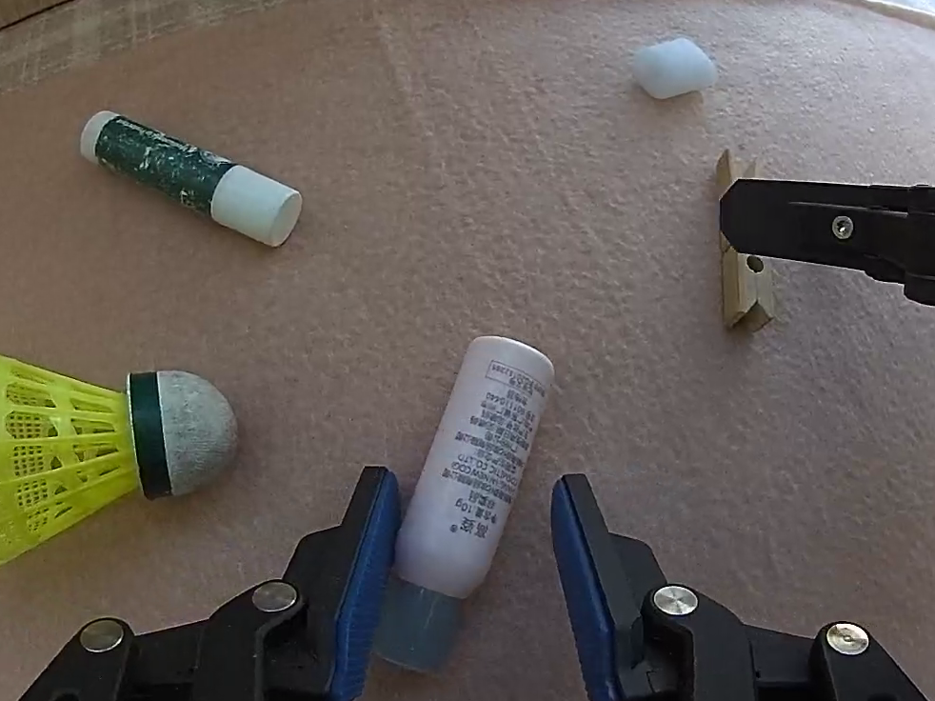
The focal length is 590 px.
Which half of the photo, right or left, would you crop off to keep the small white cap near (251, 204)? right
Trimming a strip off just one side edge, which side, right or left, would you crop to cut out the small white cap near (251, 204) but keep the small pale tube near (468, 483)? left
